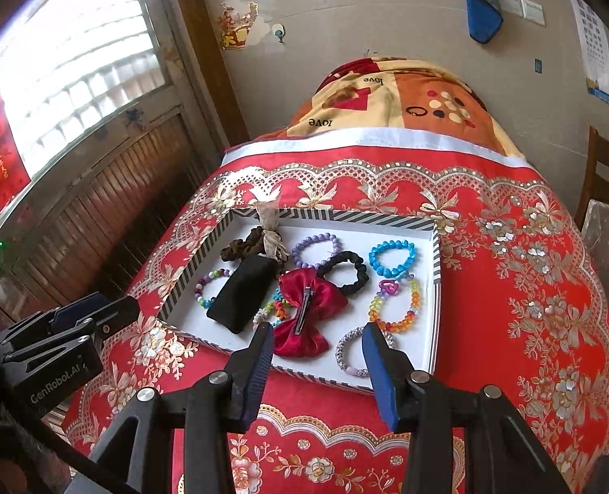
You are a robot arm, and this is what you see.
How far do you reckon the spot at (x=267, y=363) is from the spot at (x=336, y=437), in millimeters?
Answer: 159mm
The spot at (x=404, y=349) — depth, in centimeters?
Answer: 23.0cm
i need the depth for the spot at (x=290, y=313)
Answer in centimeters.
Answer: 28.8cm
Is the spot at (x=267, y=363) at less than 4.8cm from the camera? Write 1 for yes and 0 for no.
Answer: 0
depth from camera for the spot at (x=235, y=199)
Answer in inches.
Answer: 20.0in
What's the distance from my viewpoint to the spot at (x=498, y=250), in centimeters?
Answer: 28.4cm
